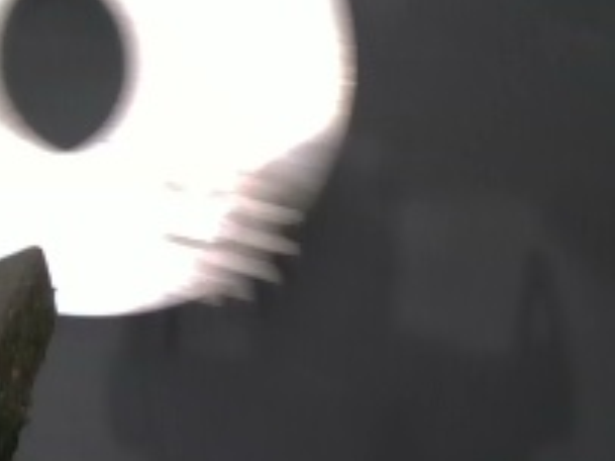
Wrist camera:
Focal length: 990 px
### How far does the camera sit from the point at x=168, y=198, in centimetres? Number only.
27.1

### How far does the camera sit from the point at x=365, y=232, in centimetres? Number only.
28.4

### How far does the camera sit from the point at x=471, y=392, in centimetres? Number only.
28.6

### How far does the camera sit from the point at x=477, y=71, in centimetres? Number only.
28.1

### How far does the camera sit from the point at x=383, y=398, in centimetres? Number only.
28.6

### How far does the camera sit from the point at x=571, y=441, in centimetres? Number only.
28.6

